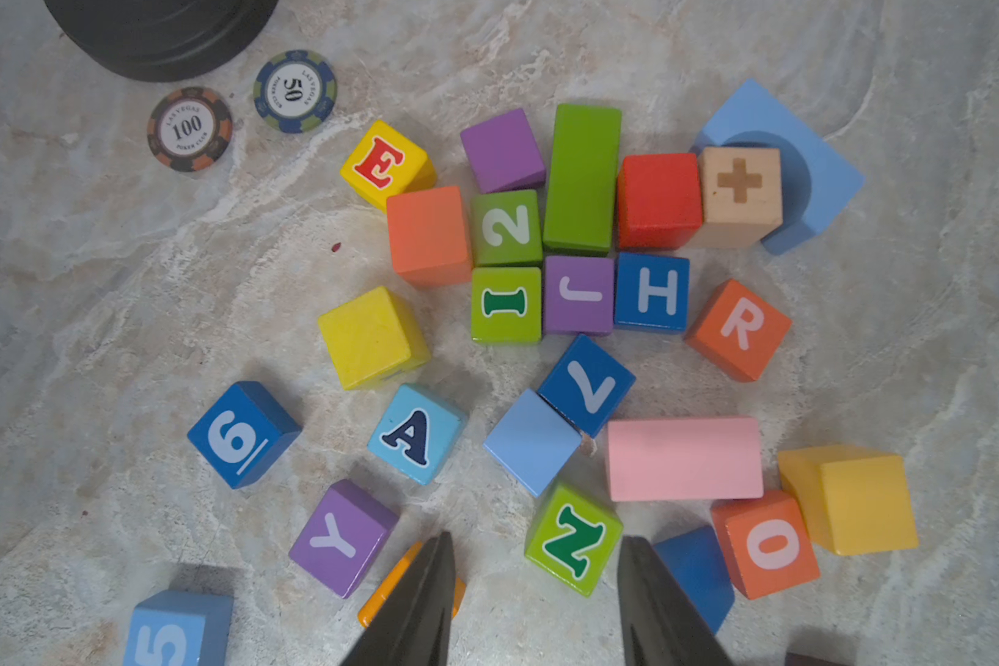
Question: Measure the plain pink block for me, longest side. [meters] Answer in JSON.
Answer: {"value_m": 0.061}

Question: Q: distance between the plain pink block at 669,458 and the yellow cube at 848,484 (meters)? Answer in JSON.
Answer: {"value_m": 0.063}

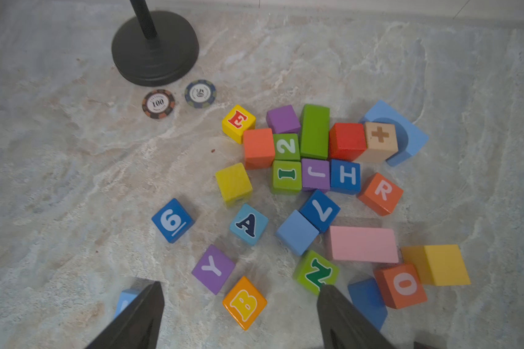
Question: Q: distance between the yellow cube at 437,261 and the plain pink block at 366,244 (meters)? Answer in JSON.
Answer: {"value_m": 0.054}

